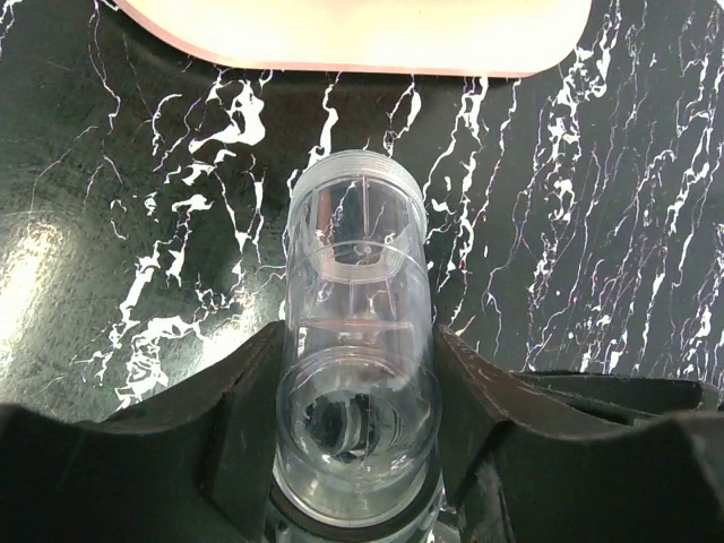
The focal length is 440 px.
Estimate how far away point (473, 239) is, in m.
0.373
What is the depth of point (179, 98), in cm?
26.1
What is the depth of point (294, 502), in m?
0.114
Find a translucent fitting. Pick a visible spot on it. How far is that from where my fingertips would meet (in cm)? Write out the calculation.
Where the fingertips would meet: at (357, 333), depth: about 14.9 cm
Translucent fitting: at (358, 402), depth: about 11.0 cm
Ahead = object depth - fingertip depth = 11.0 - 14.9 = -3.9 cm
Right of the fingertips: about 0.1 cm
Down from the fingertips: about 1.2 cm
Total distance = sqrt(ahead^2 + right^2 + down^2) = sqrt((-3.9)^2 + 0.1^2 + 1.2^2) = 4.1 cm
